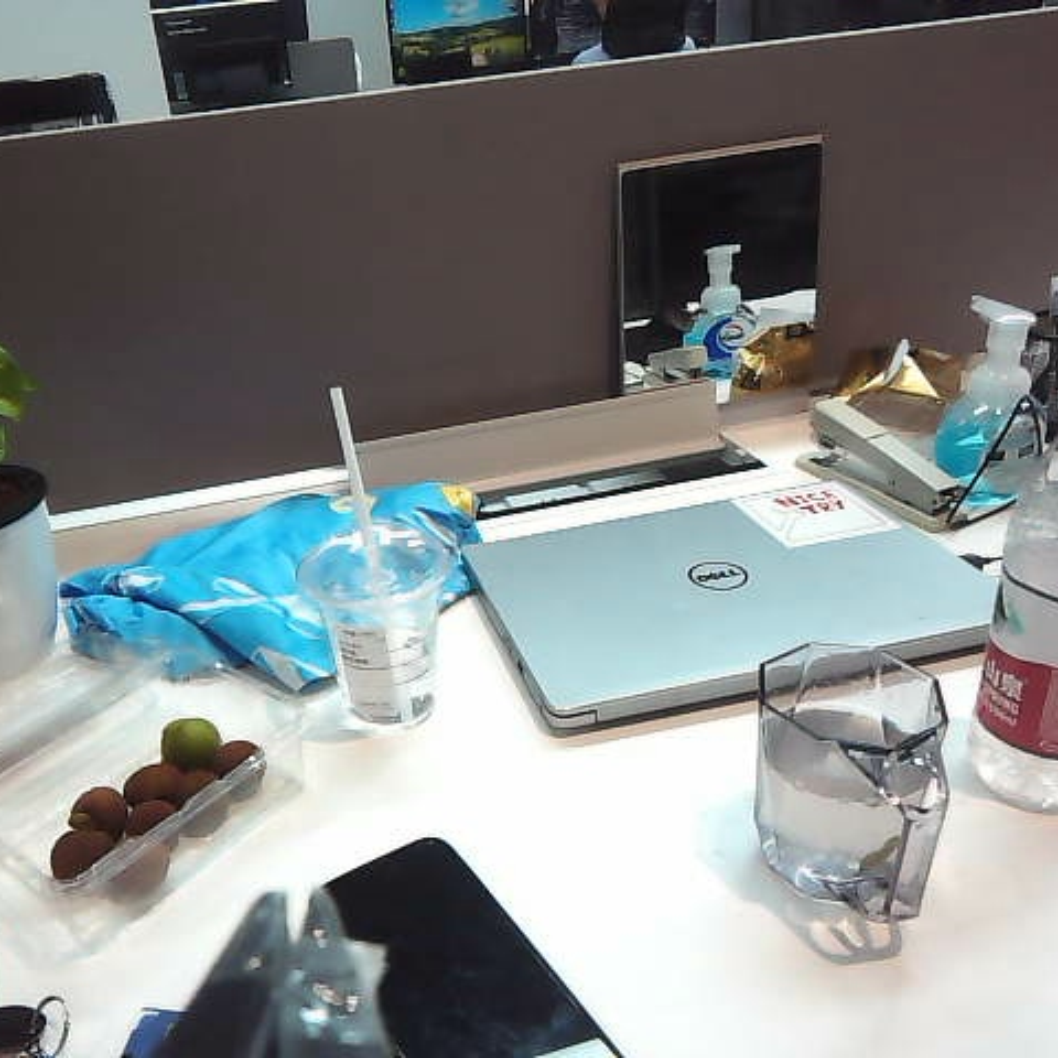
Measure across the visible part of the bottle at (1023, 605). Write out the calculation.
Real span ≈ 16.7 cm
Edges: (1023, 488), (1023, 805)
Apparent span = 805 - 488 = 317 px
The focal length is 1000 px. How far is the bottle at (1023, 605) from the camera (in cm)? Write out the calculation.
Distance = focal length · real span / apparent span = 1000 · 16.7 / 317 = 52.7 cm
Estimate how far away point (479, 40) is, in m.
3.864
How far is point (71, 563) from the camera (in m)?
0.865
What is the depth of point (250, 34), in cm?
358.1
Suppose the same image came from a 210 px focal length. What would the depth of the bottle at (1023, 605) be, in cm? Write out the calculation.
Distance = focal length · real span / apparent span = 210 · 16.7 / 317 = 11.1 cm
